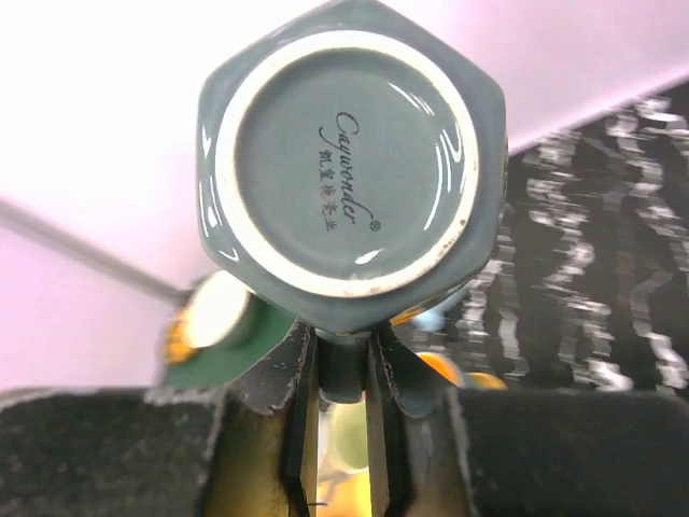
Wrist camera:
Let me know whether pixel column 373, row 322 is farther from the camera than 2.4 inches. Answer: yes
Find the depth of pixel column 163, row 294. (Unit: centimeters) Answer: It's roughly 102.3 centimeters from the lens.
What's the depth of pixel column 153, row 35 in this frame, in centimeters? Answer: That's 51.5 centimeters.
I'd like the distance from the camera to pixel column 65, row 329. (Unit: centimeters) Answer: It's about 82.9 centimeters away.
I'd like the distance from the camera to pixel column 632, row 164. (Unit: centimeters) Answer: Its depth is about 50.5 centimeters.
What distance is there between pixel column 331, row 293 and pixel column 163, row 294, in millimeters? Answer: roughly 1051 millimeters
